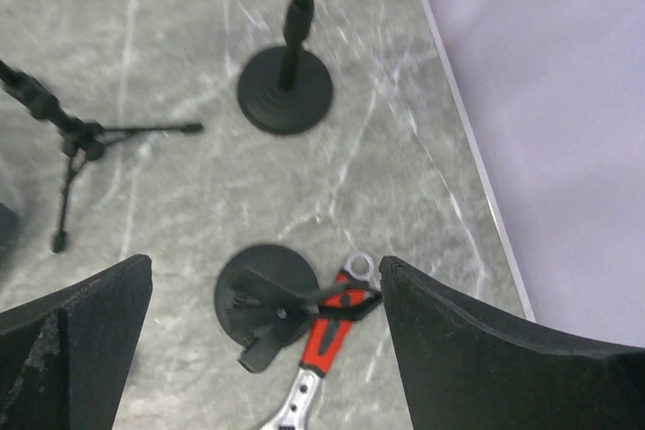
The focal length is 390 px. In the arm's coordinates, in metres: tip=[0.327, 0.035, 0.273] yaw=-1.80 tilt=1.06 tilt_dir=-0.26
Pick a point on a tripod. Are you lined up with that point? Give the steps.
Tripod: at (74, 138)
Where the gripper would land if lowered vertically: (262, 277)
Gap right in the picture ≈ -0.174 m
Gap up in the picture ≈ 0.125 m
Picture right, in the arm's axes = (cos(yaw), sin(yaw)) = (cos(-1.80), sin(-1.80)) = (-0.227, -0.974)
Picture up, in the arm's axes = (-sin(yaw), cos(yaw)) = (0.974, -0.227)
Move = gap right * picture right + gap up * picture up = -0.174 * (-0.227, -0.974) + 0.125 * (0.974, -0.227) = (0.161, 0.141) m
Goal = tip + move = (0.327, 0.035) + (0.161, 0.141) = (0.488, 0.176) m
Length of the move = sqrt(0.161^2 + 0.141^2) = 0.214 m
Lined up (within 0.02 m)? 0.214 >= 0.02, so no
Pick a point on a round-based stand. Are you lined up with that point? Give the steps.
Round-based stand: at (289, 94)
Where the gripper would land if lowered vertically: (262, 277)
Gap right in the picture ≈ 0.029 m
Gap up in the picture ≈ 0.202 m
Picture right, in the arm's axes = (cos(yaw), sin(yaw)) = (cos(-1.80), sin(-1.80)) = (-0.227, -0.974)
Picture up, in the arm's axes = (-sin(yaw), cos(yaw)) = (0.974, -0.227)
Move = gap right * picture right + gap up * picture up = 0.029 * (-0.227, -0.974) + 0.202 * (0.974, -0.227) = (0.190, -0.074) m
Goal = tip + move = (0.327, 0.035) + (0.190, -0.074) = (0.517, -0.039) m
Length of the move = sqrt(0.190^2 + (-0.074)^2) = 0.204 m
Lined up (within 0.02 m)? 0.204 >= 0.02, so no
